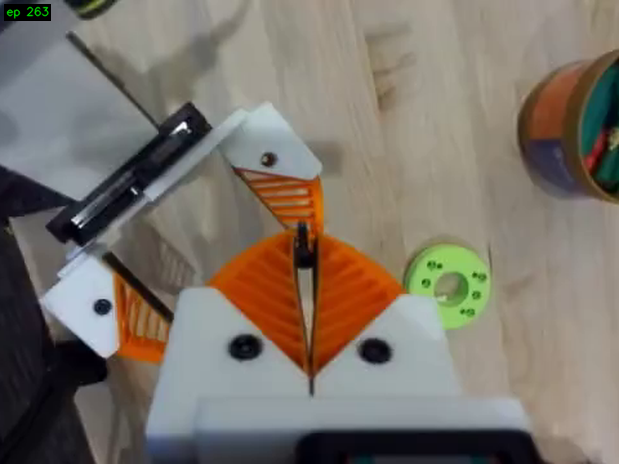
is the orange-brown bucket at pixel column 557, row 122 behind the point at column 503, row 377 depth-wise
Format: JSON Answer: {"estimate": false}
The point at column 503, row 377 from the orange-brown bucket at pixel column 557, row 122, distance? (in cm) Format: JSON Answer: {"estimate_cm": 28.8}
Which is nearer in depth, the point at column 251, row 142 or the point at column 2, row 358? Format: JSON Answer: {"estimate": "point at column 251, row 142"}
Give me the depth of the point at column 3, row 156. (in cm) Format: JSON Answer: {"estimate_cm": 18.3}
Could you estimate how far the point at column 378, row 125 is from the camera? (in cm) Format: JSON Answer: {"estimate_cm": 46.3}
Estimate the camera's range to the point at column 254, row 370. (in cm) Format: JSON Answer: {"estimate_cm": 12.7}
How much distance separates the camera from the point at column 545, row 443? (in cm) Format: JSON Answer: {"estimate_cm": 56.5}
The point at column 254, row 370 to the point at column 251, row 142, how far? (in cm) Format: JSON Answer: {"estimate_cm": 16.8}
